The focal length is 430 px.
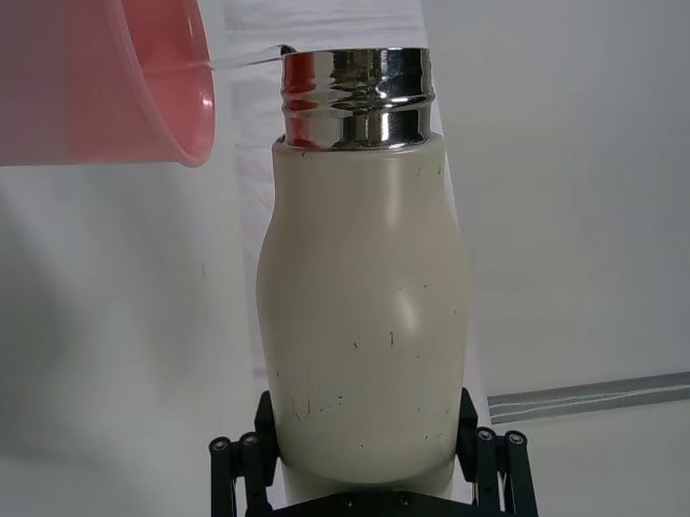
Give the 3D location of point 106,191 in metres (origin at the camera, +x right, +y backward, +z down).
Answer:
(-0.130, -0.226, -0.040)

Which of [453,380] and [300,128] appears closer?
[300,128]

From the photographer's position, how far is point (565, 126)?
796mm

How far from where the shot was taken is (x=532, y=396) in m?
0.795

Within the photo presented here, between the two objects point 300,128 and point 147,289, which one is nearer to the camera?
point 300,128

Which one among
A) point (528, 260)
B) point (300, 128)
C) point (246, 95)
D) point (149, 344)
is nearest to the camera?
point (300, 128)

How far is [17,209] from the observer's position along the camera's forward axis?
6.29 inches

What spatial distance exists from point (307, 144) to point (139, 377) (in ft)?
0.629

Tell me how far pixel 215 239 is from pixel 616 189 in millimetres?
760

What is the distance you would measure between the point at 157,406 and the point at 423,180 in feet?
0.744

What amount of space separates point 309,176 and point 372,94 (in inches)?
0.99

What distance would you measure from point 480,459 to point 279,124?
583mm

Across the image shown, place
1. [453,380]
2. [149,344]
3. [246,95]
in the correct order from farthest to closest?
[246,95] > [149,344] > [453,380]

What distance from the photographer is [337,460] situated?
0.456 feet

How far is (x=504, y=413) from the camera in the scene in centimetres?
79.4

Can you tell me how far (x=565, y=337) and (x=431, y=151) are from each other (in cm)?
81.6

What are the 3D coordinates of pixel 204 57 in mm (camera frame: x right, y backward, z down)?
(-47, -137, -68)

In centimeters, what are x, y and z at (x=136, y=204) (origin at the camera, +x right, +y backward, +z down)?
(-13.1, -26.1, -3.8)

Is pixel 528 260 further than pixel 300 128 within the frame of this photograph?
Yes

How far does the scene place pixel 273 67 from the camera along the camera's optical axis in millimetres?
647

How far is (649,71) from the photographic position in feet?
2.590

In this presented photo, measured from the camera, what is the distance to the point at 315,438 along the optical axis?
0.139 meters

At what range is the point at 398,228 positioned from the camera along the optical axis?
0.111 metres
